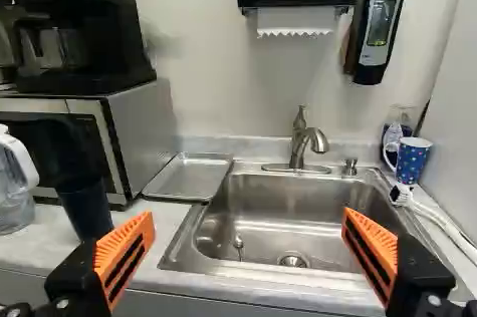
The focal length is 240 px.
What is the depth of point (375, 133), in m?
0.903
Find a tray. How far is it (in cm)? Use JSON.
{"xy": [193, 176], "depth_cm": 83.6}
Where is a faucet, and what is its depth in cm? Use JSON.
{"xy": [300, 136], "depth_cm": 81.5}
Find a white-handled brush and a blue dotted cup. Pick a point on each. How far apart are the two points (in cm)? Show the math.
White-handled brush: at (401, 196), depth ≈ 67.0 cm
Blue dotted cup: at (412, 148), depth ≈ 73.9 cm
Difference across the image ≈ 15.8 cm
Depth difference = 73.9 − 67.0 = 6.9 cm
Straight-line distance = √(difference across the image² + depth difference²) = √(15.8² + 6.9²) = 17.2 cm
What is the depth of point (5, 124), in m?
0.587
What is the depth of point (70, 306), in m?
0.102
